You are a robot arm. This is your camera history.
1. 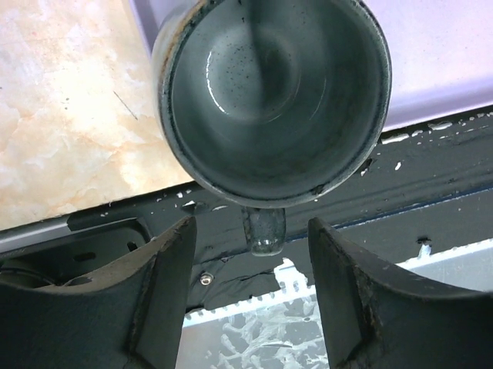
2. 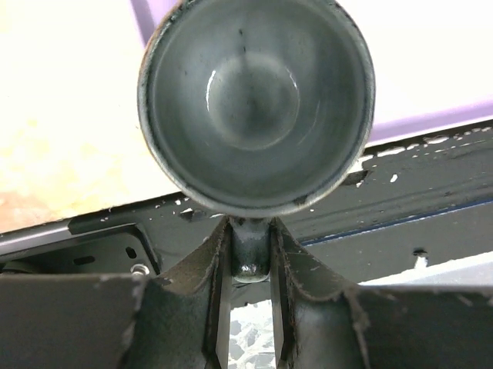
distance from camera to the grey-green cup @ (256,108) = 12.7 centimeters
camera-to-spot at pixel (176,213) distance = 21.7 centimeters
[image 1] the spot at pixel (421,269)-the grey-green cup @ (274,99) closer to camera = the grey-green cup @ (274,99)
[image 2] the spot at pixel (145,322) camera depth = 3.2 centimeters
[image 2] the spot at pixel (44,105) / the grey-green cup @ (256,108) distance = 13.6 centimeters
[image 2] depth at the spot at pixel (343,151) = 12.0 centimeters
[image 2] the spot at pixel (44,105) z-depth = 17.8 centimeters
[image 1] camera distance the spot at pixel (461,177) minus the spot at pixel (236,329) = -4.3 centimeters
